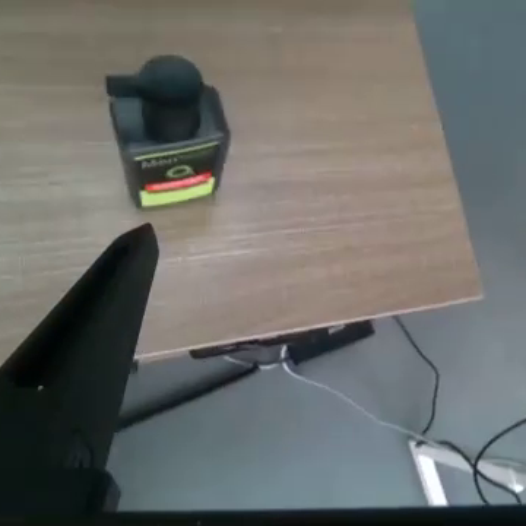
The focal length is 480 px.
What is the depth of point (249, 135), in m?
0.396
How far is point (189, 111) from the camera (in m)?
0.257
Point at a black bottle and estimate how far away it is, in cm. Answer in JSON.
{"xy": [167, 111], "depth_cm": 25.1}
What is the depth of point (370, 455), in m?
1.146
